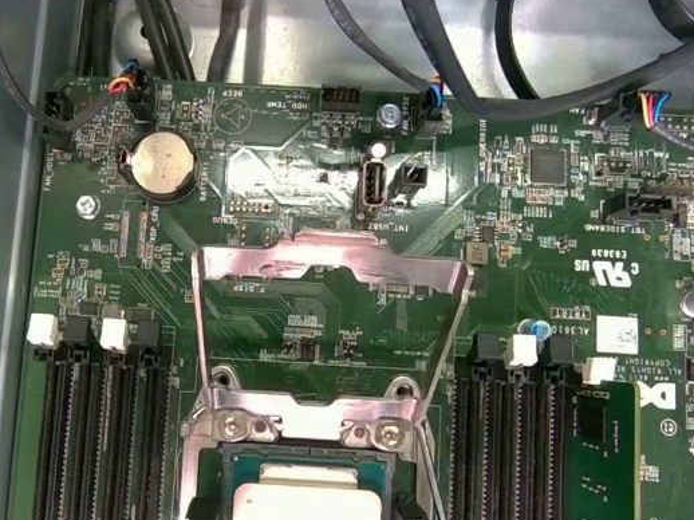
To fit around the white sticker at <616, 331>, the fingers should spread 1.3 centimetres.
